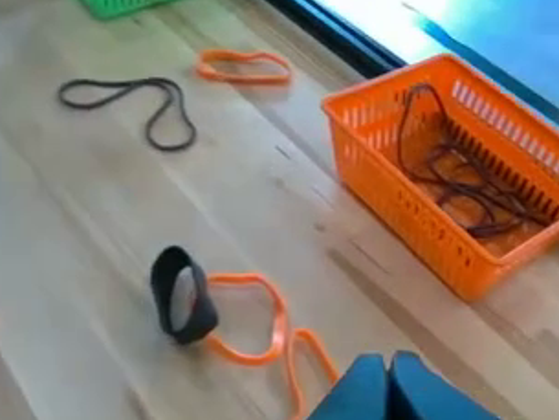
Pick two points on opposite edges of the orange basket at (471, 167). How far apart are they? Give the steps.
Real span ≈ 11.7 cm
Edge pixels: (389, 230), (516, 100)
Span in the image = √((516 - 389)² + (230 - 100)²) = 182 px
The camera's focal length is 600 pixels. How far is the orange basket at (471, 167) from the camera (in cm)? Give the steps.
Depth = focal length · real span / span in the image = 600 · 11.7 / 182 = 38.6 cm
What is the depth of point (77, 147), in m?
0.395
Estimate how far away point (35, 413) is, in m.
0.283
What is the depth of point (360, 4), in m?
2.232
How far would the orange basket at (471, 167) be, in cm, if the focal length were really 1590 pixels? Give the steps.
Depth = focal length · real span / span in the image = 1590 · 11.7 / 182 = 102.2 cm
